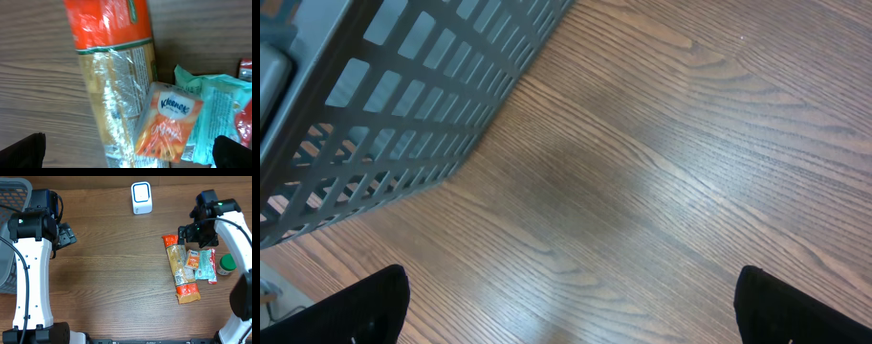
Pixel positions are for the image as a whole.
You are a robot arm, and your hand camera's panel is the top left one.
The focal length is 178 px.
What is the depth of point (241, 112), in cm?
18.1
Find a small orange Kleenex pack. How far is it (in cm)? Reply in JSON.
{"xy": [166, 120], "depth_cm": 17.0}
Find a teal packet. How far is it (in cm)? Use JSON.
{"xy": [218, 112], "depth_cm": 18.0}
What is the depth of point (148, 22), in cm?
17.6
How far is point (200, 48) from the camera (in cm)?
19.1
